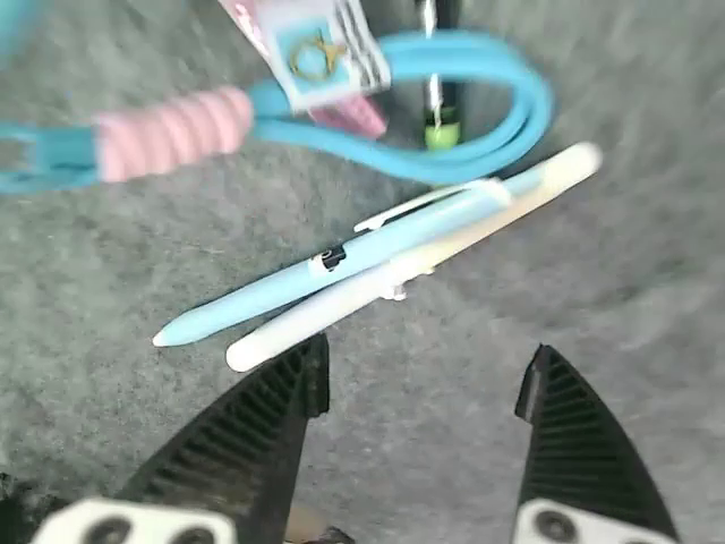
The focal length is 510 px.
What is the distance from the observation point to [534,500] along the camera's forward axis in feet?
0.26

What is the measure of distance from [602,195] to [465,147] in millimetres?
52

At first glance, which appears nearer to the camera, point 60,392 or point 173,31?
point 173,31

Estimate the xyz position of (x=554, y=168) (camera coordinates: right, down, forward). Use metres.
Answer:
(0.058, -0.033, 0.163)

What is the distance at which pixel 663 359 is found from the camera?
19.2cm

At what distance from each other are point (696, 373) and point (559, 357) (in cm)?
10.8

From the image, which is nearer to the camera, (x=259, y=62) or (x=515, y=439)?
(x=259, y=62)

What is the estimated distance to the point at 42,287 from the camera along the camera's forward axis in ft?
0.61

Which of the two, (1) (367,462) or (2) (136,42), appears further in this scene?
(1) (367,462)

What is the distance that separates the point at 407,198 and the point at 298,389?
8.4 centimetres

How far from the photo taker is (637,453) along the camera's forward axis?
0.09 meters

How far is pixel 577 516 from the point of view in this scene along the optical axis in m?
0.07

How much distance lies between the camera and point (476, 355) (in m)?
0.19

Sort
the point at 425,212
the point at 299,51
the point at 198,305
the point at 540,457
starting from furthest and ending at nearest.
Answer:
1. the point at 198,305
2. the point at 425,212
3. the point at 299,51
4. the point at 540,457

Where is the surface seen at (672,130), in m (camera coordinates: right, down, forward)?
(0.096, -0.045, 0.164)

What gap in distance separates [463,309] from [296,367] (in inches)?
3.41

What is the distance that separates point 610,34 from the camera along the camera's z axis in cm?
15.5

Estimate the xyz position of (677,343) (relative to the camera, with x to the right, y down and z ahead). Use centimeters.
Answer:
(11.3, 2.6, 18.9)

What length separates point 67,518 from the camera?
71 millimetres

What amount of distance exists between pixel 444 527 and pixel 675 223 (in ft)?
0.51

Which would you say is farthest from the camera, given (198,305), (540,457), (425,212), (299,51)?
(198,305)

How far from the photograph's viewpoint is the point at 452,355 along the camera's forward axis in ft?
0.63

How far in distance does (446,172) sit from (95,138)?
95 mm
